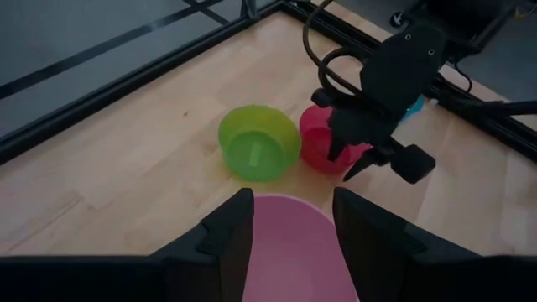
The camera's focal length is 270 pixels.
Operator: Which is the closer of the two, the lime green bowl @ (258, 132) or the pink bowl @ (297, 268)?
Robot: pink bowl
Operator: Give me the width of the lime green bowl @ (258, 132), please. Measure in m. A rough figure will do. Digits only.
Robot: 0.12
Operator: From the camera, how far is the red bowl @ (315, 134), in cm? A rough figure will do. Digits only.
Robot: 46
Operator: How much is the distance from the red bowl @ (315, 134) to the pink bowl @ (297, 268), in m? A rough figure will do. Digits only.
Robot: 0.23
